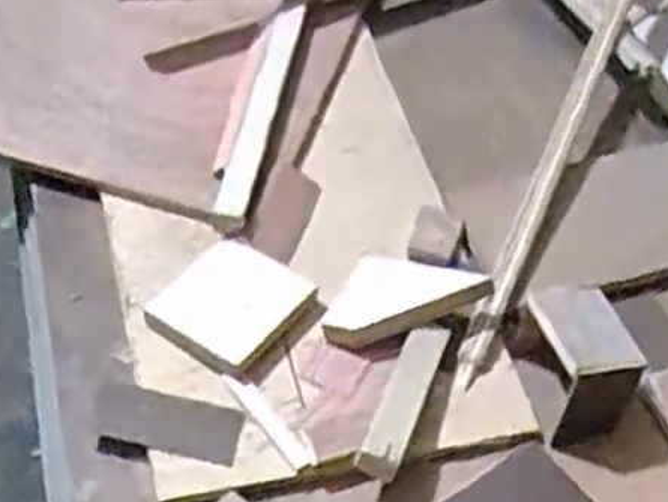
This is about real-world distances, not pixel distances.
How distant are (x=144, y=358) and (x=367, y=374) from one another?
126mm

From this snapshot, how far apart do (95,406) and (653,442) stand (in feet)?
1.03

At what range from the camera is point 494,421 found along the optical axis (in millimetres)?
613

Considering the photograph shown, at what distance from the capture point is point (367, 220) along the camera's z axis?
2.209ft

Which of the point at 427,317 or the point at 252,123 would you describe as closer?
the point at 427,317

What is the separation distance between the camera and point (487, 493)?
59.3 centimetres

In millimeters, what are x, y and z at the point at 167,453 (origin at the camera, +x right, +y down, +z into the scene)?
(-89, 108, 580)

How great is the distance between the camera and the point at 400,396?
599 mm

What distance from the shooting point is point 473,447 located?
1.987ft

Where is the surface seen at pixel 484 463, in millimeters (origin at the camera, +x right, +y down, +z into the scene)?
(83, 118, 602)

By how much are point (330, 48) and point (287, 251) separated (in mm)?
185

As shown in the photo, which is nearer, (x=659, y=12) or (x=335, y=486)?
(x=335, y=486)

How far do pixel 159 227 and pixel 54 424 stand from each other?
14.2 cm

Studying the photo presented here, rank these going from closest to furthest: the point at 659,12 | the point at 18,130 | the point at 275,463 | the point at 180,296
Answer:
1. the point at 275,463
2. the point at 180,296
3. the point at 18,130
4. the point at 659,12

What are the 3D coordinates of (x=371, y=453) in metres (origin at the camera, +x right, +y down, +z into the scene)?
(0.019, 0.104, 0.561)

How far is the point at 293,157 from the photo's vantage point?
713 mm

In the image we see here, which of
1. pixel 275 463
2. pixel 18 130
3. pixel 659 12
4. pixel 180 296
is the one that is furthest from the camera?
pixel 659 12

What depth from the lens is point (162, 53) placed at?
0.76m

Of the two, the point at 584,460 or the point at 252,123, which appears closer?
the point at 584,460

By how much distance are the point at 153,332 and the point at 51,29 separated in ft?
0.86

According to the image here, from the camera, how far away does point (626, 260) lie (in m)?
0.69

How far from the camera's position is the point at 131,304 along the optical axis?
0.64 meters

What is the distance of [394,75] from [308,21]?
9.1 cm
